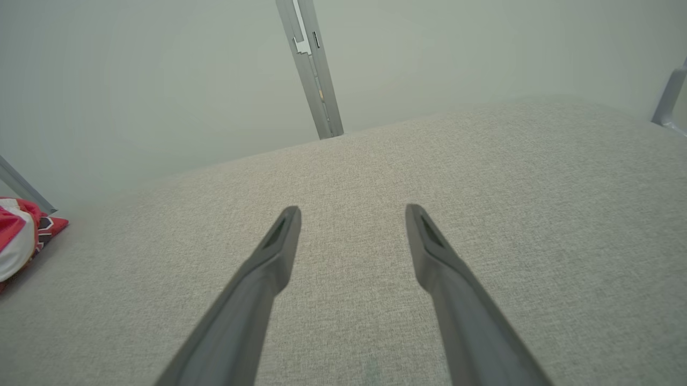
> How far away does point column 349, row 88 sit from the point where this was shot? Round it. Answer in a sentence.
The camera's distance to point column 349, row 88 comes out to 27 inches.
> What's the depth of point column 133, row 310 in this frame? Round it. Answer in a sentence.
Point column 133, row 310 has a depth from the camera of 9 inches.
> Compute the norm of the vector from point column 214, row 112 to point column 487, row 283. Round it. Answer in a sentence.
Going straight from point column 214, row 112 to point column 487, row 283 covers 30 inches.
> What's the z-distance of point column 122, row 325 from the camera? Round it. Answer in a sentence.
The camera's distance to point column 122, row 325 comes out to 9 inches.
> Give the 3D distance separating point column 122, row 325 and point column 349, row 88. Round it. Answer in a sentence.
The 3D distance between point column 122, row 325 and point column 349, row 88 comes to 25 inches.
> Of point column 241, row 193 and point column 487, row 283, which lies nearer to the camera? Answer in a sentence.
Of point column 241, row 193 and point column 487, row 283, the shallower in depth is point column 487, row 283.
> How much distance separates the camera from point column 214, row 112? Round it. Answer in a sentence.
The camera is separated from point column 214, row 112 by 28 inches.
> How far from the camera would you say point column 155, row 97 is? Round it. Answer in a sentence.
From the lens, point column 155, row 97 is about 27 inches away.
